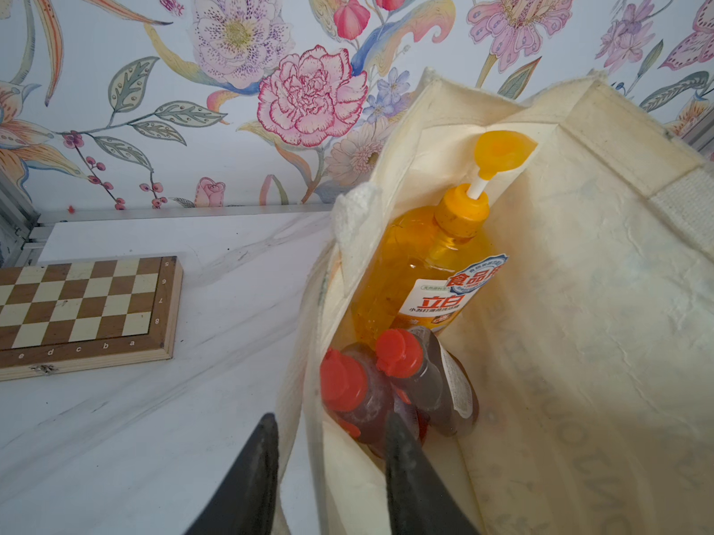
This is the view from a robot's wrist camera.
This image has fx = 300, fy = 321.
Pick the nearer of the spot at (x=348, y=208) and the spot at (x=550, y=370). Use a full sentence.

Between the spot at (x=348, y=208) and the spot at (x=550, y=370), the one that comes first in depth is the spot at (x=348, y=208).

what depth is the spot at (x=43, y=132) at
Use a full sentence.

The distance between the lens and the spot at (x=43, y=132) is 35.1 cm.

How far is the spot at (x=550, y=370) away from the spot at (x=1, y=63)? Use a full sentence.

The segment joining the spot at (x=550, y=370) and the spot at (x=1, y=63) has a length of 61.7 cm.

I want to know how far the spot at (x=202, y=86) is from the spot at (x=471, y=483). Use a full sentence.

The distance of the spot at (x=202, y=86) from the spot at (x=471, y=483) is about 52.1 cm.

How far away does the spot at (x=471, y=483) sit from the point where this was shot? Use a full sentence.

The z-distance from the camera to the spot at (x=471, y=483) is 31.0 cm.

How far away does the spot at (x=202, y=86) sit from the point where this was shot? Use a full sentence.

The spot at (x=202, y=86) appears at a camera distance of 36.3 cm.

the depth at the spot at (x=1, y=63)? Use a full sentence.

From where the picture was taken, the spot at (x=1, y=63) is about 29.2 cm away.

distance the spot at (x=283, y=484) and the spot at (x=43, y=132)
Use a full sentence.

distance from the spot at (x=283, y=484) to the spot at (x=43, y=132) is roughly 49.7 cm

